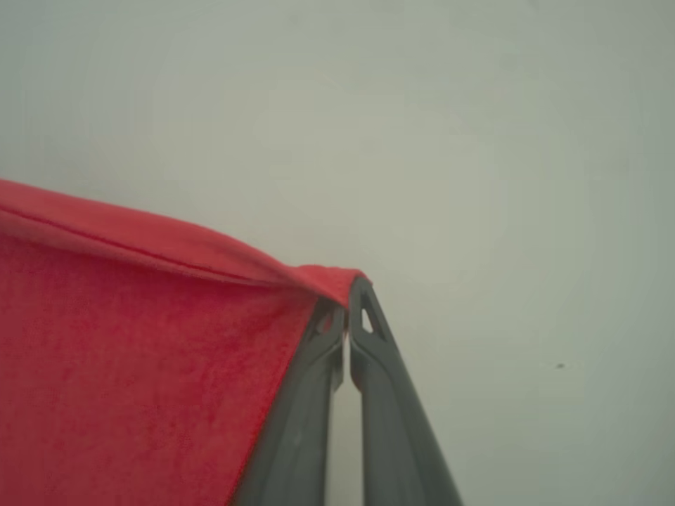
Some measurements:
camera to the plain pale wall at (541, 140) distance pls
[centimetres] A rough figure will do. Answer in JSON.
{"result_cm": 32}

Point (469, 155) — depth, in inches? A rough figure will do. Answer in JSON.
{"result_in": 13}

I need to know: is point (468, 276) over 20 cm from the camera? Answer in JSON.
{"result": true}

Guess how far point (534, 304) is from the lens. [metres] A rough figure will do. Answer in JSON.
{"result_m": 0.33}

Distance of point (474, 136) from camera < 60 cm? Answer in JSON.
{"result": true}

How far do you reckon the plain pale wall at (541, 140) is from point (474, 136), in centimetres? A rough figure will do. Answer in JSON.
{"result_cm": 6}

